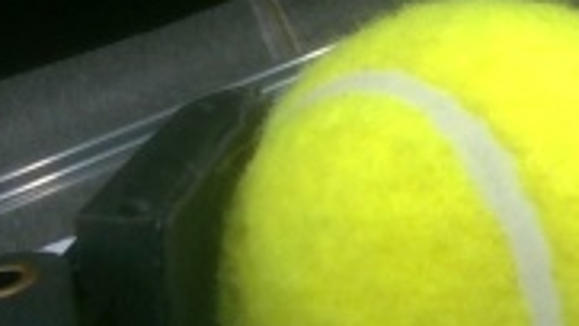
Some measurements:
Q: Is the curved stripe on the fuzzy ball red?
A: No, it's white or pale grey.
Q: Which has the larger depth value, pixel [78, 110] or pixel [379, 62]?
A: Pixel [78, 110]
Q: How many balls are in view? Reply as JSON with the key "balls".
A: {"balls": 1}
Q: Distance from pixel [222, 177] to the yellow tennis ball at [503, 241]?
A: 3.5 cm
Q: Measure how much further back pixel [222, 177] is relative to the yellow tennis ball at [503, 241].
A: 2.2 cm
Q: Which object, pixel [331, 91] or pixel [100, 71], has more distance to the camera?
A: Pixel [100, 71]
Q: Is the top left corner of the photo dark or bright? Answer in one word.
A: Dark
